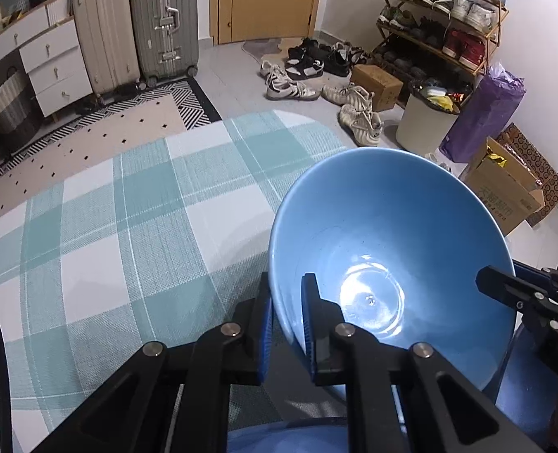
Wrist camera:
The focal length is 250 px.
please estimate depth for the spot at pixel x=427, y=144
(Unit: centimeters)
Approximately 117.2 cm.

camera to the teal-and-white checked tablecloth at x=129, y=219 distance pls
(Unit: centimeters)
Approximately 24.7 cm.

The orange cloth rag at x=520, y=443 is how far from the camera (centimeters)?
Not in view.

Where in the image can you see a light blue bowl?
x=389, y=252

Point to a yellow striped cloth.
No yellow striped cloth visible.

